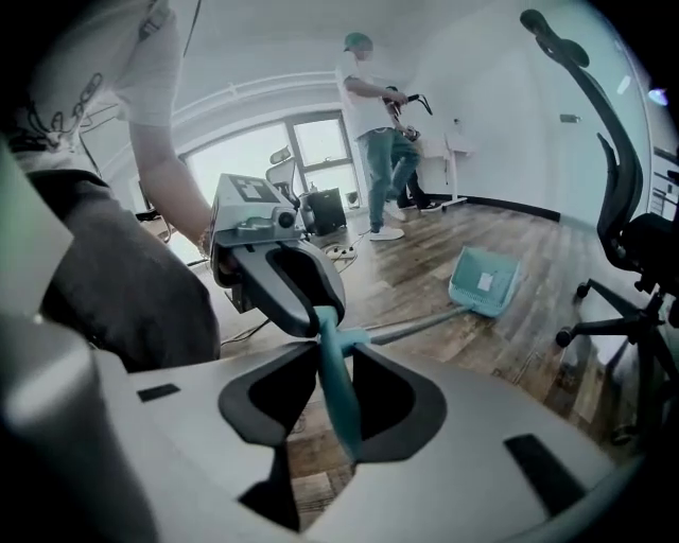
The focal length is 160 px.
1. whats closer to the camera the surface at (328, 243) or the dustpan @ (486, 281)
Looks like the dustpan @ (486, 281).
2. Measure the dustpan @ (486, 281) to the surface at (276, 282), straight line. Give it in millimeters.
Approximately 736 millimeters.
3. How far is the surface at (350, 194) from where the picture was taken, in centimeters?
254.6 centimeters from the camera.
